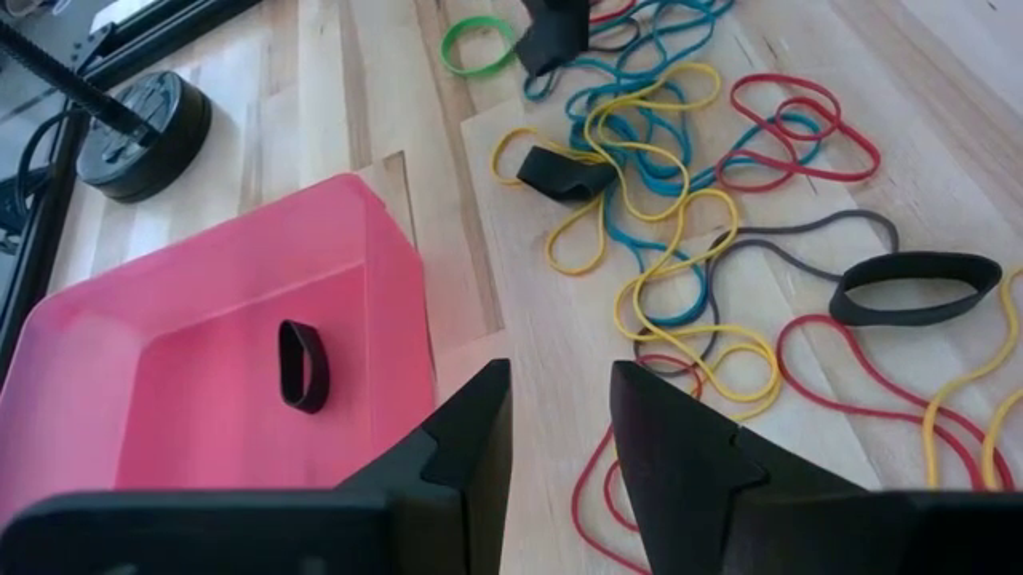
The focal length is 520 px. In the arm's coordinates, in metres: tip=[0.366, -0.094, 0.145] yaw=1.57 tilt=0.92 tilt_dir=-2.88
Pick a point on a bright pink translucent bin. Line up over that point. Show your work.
Bright pink translucent bin: at (144, 408)
Going straight down, the gripper lands at: (644, 486)
Offset right in the image ~ -0.326 m
Offset up in the image ~ 0.068 m
Image right, in the arm's axes = (cos(yaw), sin(yaw)) = (cos(1.57), sin(1.57)) = (0.001, 1.000)
Image up, in the arm's axes = (-sin(yaw), cos(yaw)) = (-1.000, 0.001)
Move = offset right * image right + offset up * image up = -0.326 * (0.001, 1.000) + 0.068 * (-1.000, 0.001) = (-0.068, -0.326) m
Goal = tip + move = (0.366, -0.094) + (-0.068, -0.326) = (0.298, -0.420) m
Distance to move = sqrt((-0.068)**2 + (-0.326)**2) = 0.333 m
Lined up before moving (within 0.02 m)? 0.333 >= 0.02, so no
